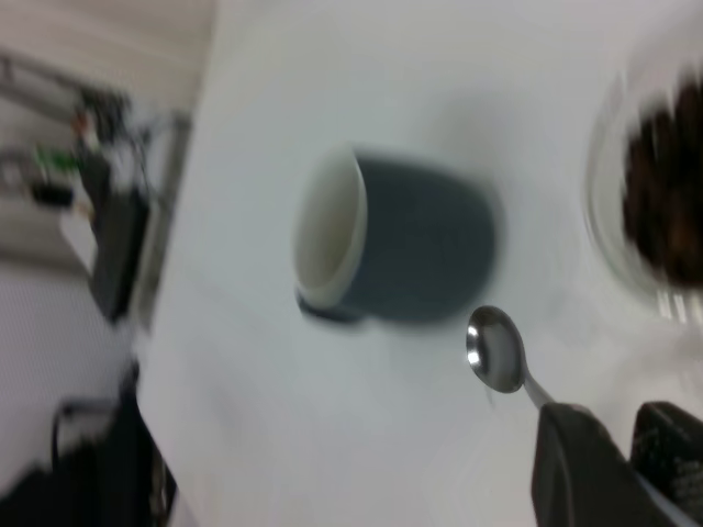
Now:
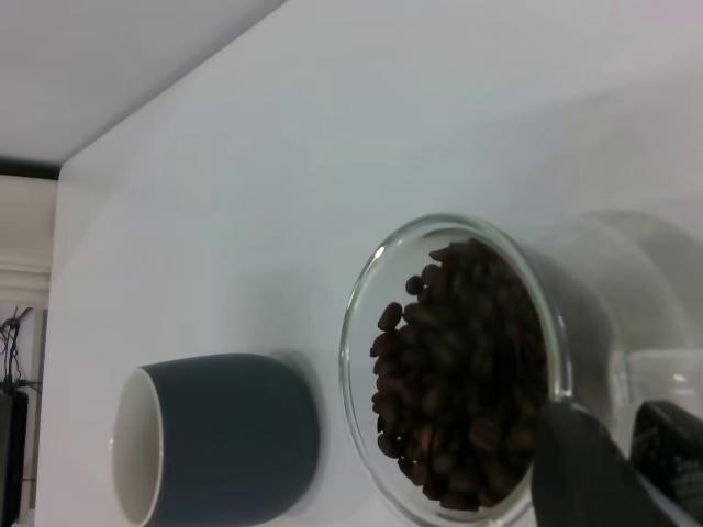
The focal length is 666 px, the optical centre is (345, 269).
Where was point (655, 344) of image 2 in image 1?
out of view
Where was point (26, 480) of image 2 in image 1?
[140, 284]
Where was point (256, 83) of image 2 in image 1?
out of view
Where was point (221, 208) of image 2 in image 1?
[419, 31]
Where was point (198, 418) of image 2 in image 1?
[393, 214]
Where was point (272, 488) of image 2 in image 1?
[440, 299]
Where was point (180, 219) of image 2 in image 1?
[366, 41]
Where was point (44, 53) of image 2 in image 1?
out of view
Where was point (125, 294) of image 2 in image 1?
[287, 115]
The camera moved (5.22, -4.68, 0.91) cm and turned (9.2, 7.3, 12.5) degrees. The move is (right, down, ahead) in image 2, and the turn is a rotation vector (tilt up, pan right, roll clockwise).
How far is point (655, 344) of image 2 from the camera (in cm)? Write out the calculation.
In image 1: out of view, so can't triangulate
Depth by eye ≈ 21.7 cm
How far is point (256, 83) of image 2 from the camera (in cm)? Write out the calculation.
In image 1: out of view, so can't triangulate
Depth by eye ≈ 46.3 cm
